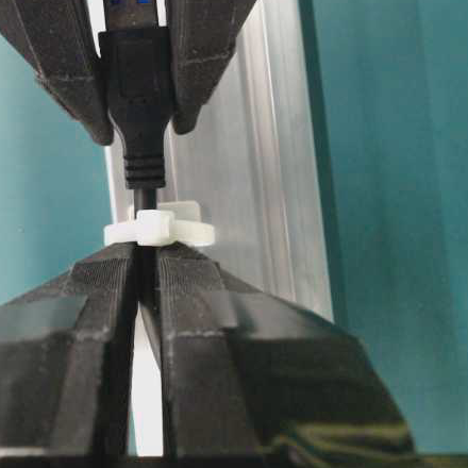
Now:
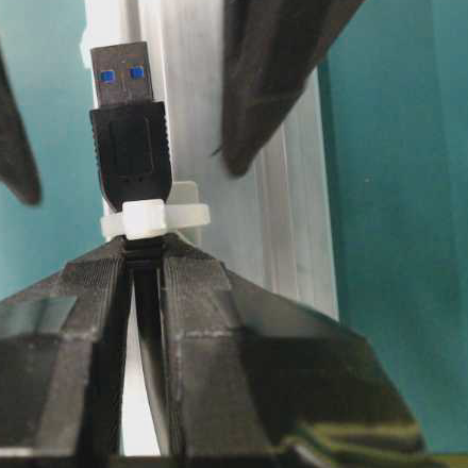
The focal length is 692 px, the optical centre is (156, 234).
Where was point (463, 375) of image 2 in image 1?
[428, 115]
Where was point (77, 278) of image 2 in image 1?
on the gripper
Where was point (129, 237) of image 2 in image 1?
moved
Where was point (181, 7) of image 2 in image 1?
out of view
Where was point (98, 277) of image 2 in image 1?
on the gripper
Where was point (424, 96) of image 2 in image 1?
out of view
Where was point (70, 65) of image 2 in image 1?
out of view
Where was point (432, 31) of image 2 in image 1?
out of view
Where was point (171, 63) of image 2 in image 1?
out of view
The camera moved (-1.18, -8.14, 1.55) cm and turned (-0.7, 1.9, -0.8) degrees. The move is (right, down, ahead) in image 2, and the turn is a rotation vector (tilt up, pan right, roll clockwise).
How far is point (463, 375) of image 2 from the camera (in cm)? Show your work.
Same point in image 1: (428, 115)
Lens distortion: small
Corrected for the turn = (428, 115) rotated by (0.7, -1.9, 0.8) degrees = (404, 111)
Shift in y = 111 − 375 = -264 px
Pixels from centre = 111 − 234 = -123 px
Depth = (focal length × move down − pixels from centre × move ahead) / shift = (692 × (-8.14) − (-123) × 1.55) / (-264) = (-5632.88 − (-190.65)) / (-264) = -5442.23 / (-264) = 20.6 cm
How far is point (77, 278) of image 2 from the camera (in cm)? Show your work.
Same point in image 1: it moves with the camera, so can't triangulate
Depth by eye ≈ 11.6 cm
